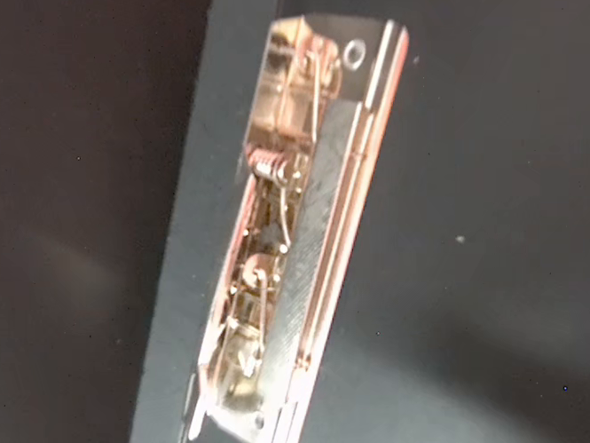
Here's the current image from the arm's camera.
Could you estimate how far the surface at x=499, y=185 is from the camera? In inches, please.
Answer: It's roughly 4.9in from the lens.
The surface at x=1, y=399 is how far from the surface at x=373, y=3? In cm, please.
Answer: Best guess: 12.5cm.
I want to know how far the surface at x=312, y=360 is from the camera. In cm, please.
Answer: The surface at x=312, y=360 sits about 14.5cm away.
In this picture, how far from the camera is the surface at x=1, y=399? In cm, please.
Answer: Estimated at 14.2cm.
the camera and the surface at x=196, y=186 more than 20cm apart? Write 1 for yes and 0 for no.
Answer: 0
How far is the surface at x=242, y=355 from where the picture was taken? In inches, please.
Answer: 6.1in or so.
